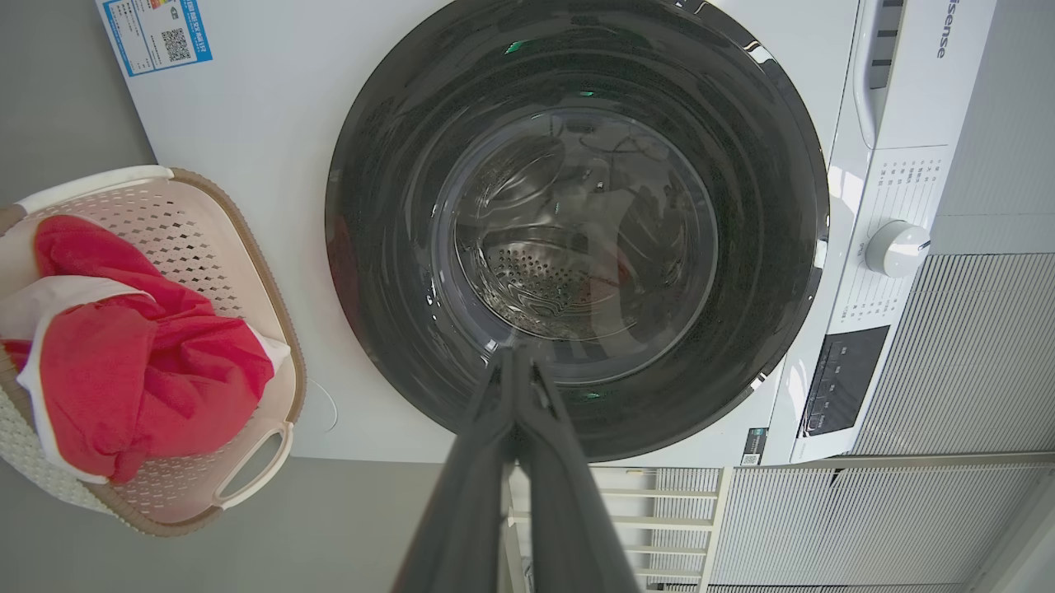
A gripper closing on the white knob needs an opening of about 4.6 cm.
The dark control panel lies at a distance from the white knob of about 15.5 cm.
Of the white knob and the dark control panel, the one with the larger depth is the dark control panel.
